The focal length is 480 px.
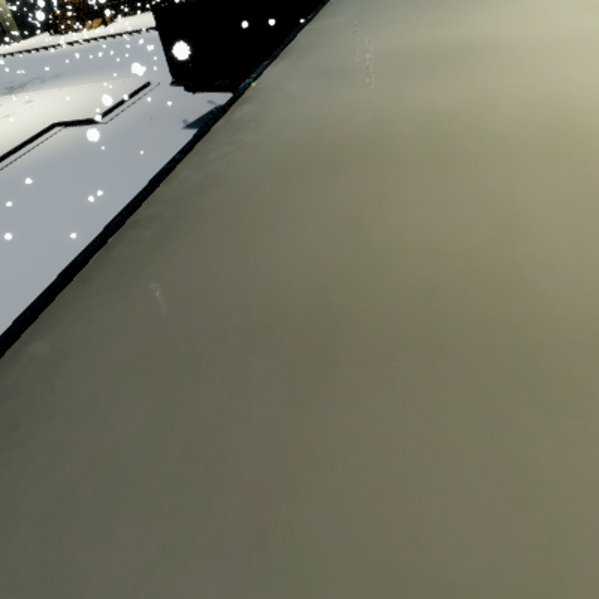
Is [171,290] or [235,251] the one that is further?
[235,251]

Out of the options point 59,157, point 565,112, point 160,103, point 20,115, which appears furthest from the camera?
point 20,115

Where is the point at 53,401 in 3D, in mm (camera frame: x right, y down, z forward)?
(-707, 287, 1320)

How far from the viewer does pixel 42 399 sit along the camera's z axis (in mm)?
1329

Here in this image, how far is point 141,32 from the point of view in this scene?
114 ft

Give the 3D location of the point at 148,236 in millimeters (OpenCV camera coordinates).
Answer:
(-647, -271, 1966)

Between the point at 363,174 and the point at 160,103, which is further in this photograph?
the point at 160,103

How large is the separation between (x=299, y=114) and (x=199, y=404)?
7.00ft

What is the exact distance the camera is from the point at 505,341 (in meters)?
1.28

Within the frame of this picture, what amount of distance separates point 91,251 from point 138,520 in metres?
1.21

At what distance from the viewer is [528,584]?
0.87m

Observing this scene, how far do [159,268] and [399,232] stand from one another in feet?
2.93

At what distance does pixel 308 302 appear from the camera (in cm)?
150

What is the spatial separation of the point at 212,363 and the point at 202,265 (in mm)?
512

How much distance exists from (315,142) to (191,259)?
1.07 m

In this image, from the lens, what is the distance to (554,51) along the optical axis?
297cm

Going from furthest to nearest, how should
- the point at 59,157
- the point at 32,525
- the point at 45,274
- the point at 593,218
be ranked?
the point at 59,157 > the point at 45,274 > the point at 593,218 > the point at 32,525

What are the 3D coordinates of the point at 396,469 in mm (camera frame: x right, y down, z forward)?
(197, 353, 1049)

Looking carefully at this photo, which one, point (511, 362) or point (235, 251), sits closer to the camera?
point (511, 362)

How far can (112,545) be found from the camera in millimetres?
990

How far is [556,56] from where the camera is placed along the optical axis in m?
2.90

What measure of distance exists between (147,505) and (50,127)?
20520mm

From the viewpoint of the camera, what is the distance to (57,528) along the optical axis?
1033 millimetres
